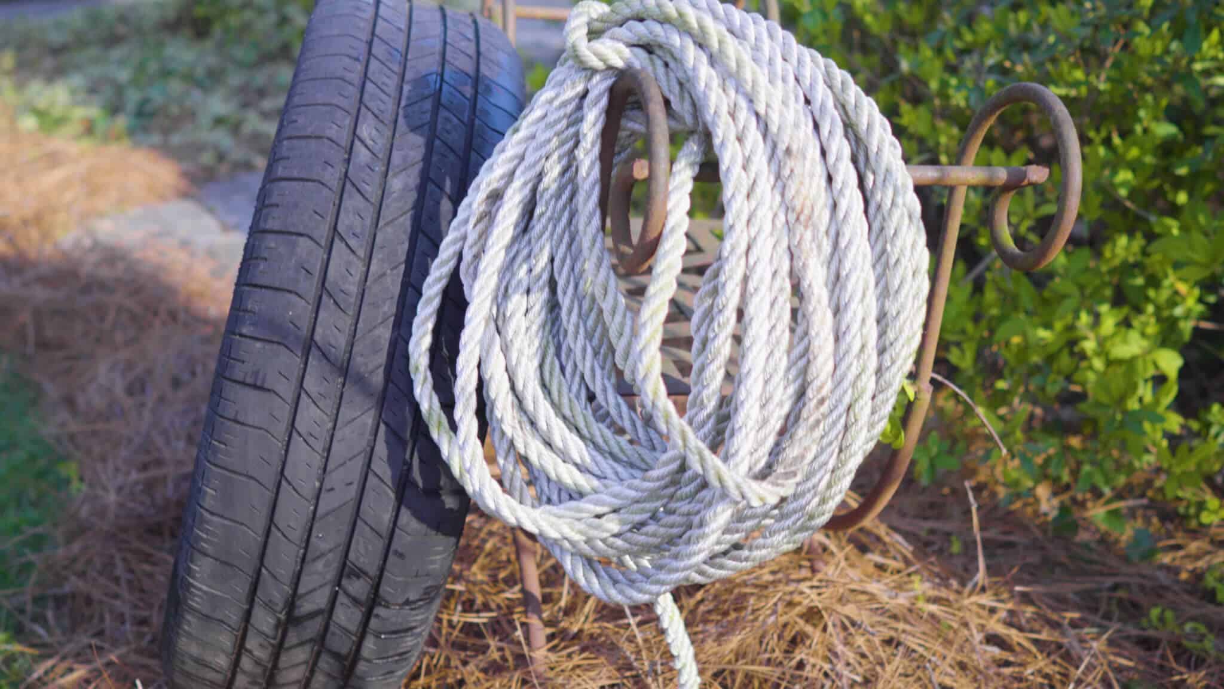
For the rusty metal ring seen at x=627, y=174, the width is five centimetres.
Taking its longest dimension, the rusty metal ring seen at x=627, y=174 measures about fifteen centimetres.
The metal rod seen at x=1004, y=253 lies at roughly ninety-three centimetres from the camera.
